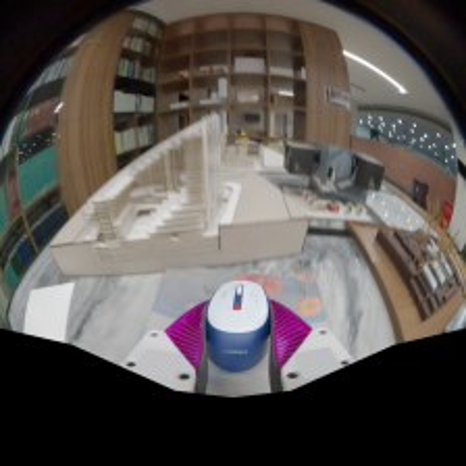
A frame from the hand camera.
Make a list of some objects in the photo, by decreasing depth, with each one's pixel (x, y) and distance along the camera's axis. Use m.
colorful printed mat: [179, 290], 0.275 m
white architectural model: [179, 202], 0.268 m

